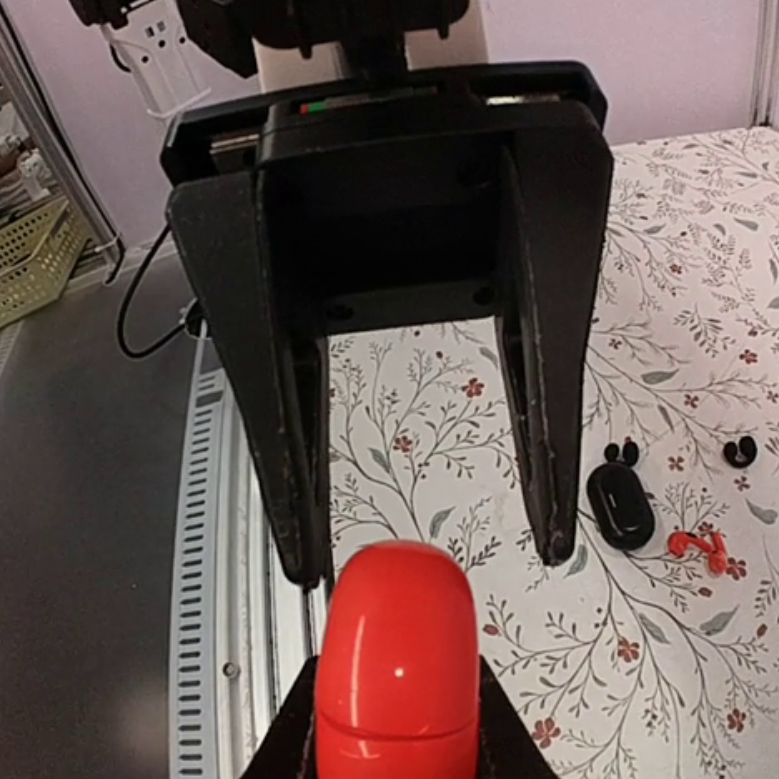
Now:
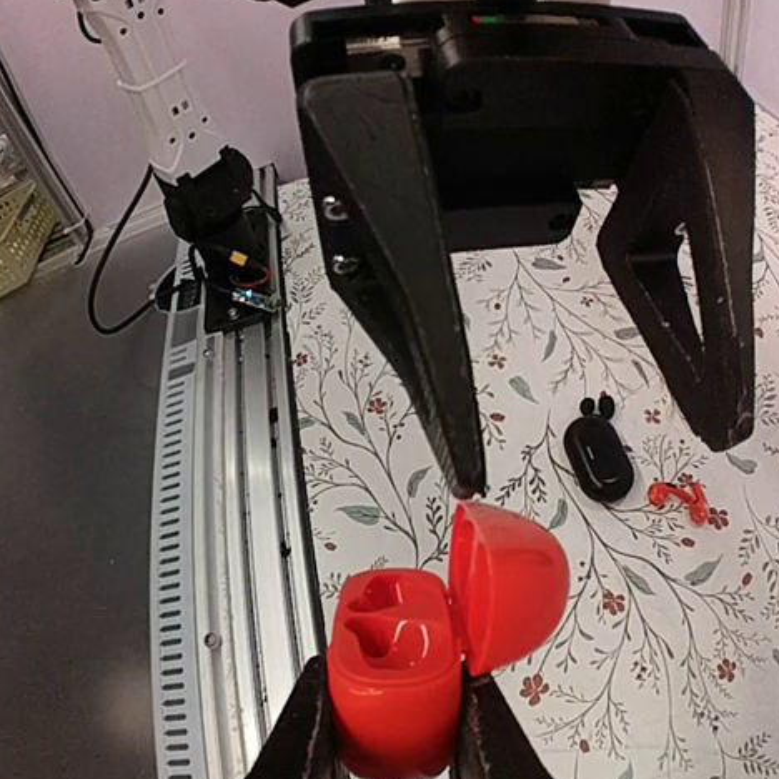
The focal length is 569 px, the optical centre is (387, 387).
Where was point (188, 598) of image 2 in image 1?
[209, 626]
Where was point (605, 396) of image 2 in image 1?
[629, 442]
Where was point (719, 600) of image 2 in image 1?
[733, 650]
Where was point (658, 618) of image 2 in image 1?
[671, 666]
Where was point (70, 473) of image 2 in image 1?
[95, 495]
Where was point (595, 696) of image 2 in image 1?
[604, 742]
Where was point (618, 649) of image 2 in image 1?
[630, 697]
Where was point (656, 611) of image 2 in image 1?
[670, 660]
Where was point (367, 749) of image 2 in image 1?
moved
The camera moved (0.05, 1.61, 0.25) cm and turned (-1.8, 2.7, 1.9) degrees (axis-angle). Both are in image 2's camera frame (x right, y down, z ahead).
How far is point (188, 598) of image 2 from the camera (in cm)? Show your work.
Same point in image 1: (209, 626)
Lens distortion: too large to triangulate
Estimated depth ≈ 38.0 cm
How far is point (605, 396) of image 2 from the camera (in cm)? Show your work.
Same point in image 1: (629, 442)
Lens distortion: too large to triangulate
Estimated depth ≈ 40.1 cm
